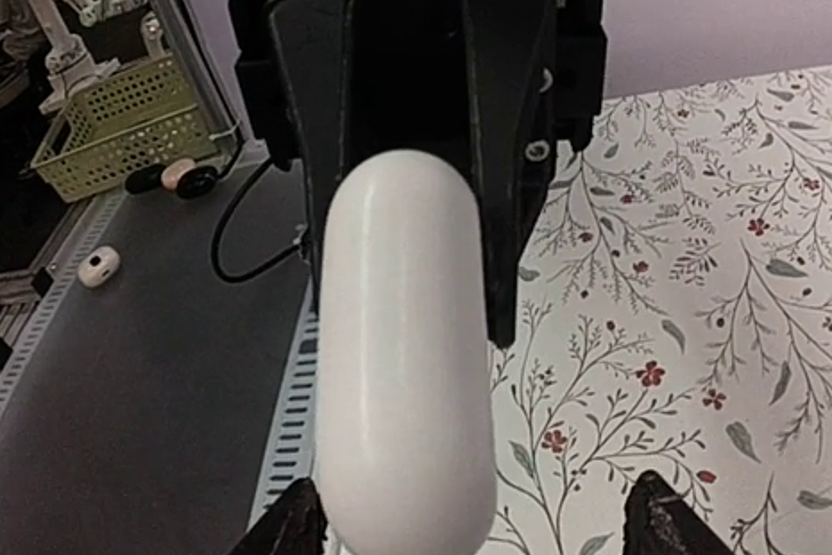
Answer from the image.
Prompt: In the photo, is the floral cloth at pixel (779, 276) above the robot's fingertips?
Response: Yes.

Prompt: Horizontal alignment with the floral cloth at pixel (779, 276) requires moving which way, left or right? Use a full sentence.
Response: To grasp the floral cloth at pixel (779, 276), the jaws have to slide right.

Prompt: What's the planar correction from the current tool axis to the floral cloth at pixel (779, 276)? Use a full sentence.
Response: To line the gripper up with the floral cloth at pixel (779, 276) in its own frame, it should move 9.1 inches to the right and 5.5 inches down.

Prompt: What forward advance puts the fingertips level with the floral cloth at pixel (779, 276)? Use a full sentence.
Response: Counting only the direction the gripper points, the floral cloth at pixel (779, 276) is ahead of the jaw tips by 10.9 inches.

